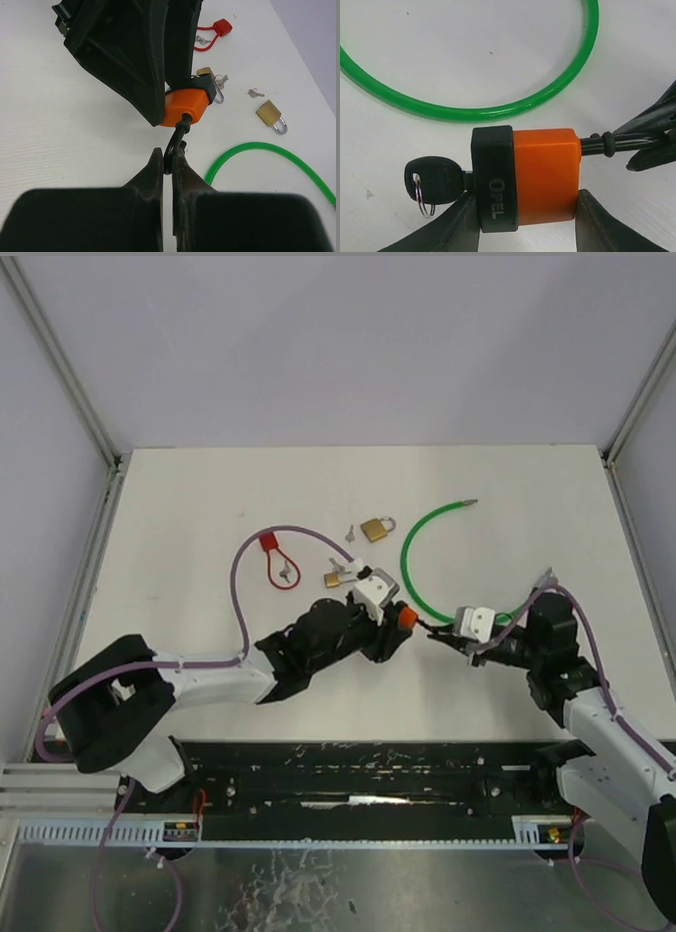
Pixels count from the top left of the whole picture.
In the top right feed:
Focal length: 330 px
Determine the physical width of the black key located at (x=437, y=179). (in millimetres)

26 mm

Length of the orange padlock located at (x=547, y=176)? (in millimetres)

38 mm

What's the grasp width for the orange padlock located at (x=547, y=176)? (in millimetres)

25 mm

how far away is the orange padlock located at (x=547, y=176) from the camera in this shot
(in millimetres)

126 mm

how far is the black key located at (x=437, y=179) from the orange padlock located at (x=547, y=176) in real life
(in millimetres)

44 mm

